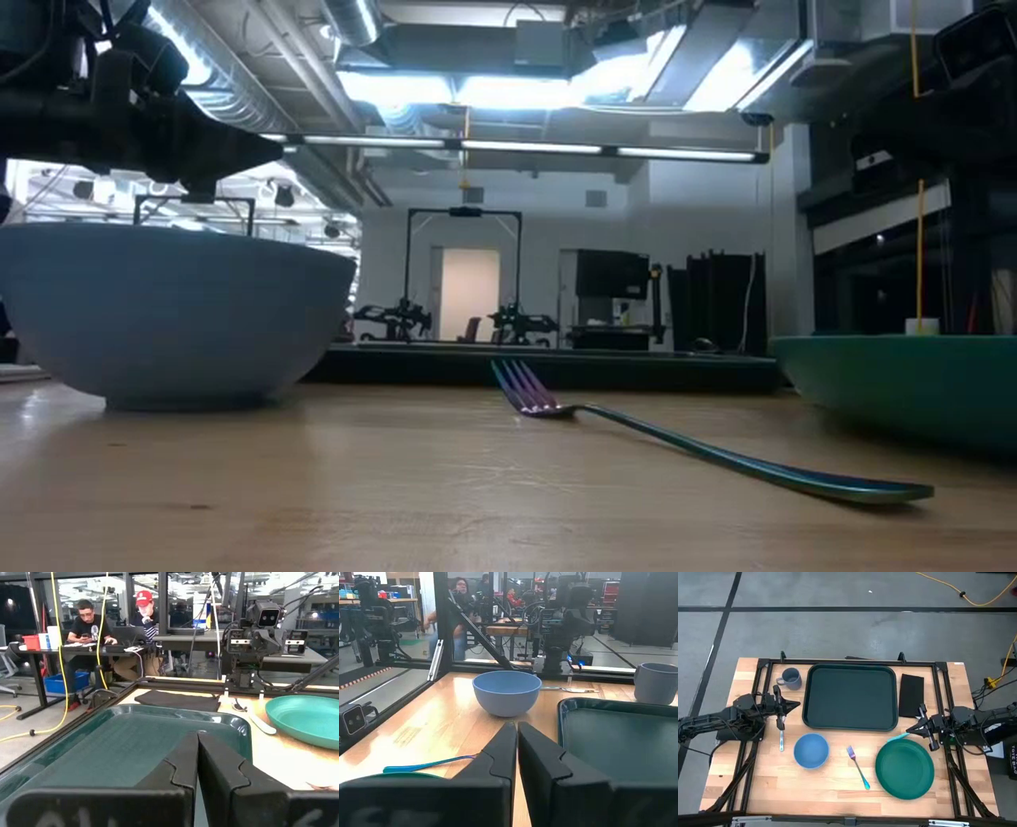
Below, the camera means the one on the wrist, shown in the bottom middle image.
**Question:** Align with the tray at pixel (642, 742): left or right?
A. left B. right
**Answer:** B. right

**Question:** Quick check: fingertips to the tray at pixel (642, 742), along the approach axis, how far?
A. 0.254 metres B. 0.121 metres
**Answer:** A. 0.254 metres

